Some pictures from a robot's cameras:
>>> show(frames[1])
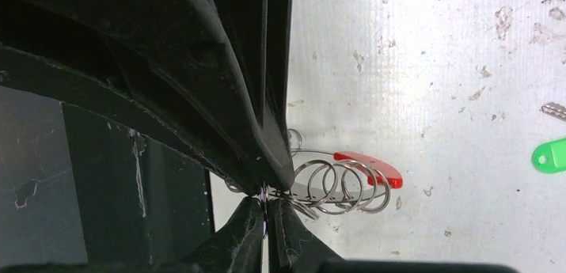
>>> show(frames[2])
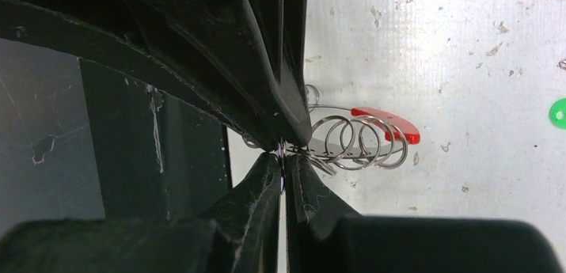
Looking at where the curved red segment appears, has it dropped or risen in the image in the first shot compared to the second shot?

Dropped

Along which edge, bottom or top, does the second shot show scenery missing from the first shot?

Bottom

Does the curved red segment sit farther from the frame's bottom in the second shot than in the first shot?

Yes

